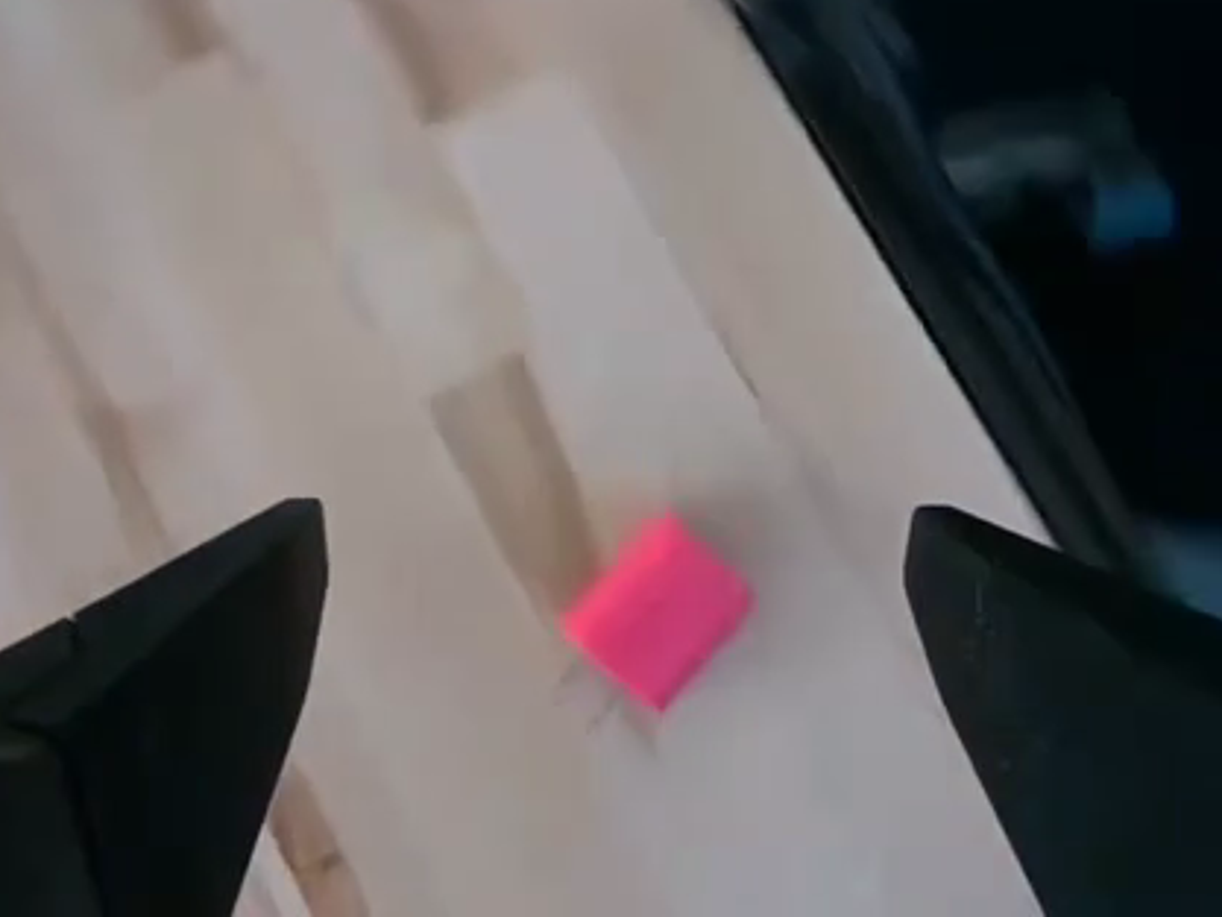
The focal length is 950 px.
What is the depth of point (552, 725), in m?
0.265
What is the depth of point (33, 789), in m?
0.055
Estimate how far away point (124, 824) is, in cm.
6.5
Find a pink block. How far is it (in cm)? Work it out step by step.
Pixel: (657, 607)
Edges: (602, 673), (714, 550)
Span in pixels = √((714 - 602)² + (673 - 550)²) = 166 px
Actual span ≈ 4.1 cm
Distance from the camera = focal length · actual span / span in pixels = 950 · 4.1 / 166 = 23.5 cm
